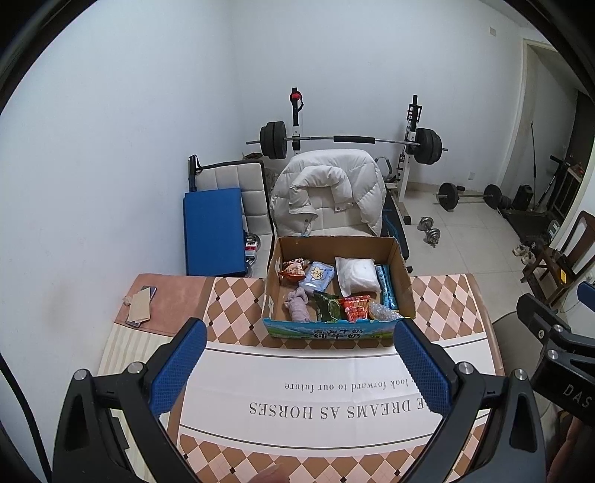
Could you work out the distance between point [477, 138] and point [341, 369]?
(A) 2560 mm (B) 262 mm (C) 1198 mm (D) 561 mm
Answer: (A)
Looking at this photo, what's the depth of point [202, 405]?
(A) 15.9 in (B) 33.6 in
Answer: (A)
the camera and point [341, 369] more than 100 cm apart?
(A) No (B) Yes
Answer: (A)
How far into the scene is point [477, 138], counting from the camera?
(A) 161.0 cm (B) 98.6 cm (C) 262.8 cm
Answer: (A)
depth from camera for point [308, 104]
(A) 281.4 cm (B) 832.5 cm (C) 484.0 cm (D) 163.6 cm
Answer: (D)
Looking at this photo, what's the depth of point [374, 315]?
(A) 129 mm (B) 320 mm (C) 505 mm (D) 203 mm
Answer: (C)
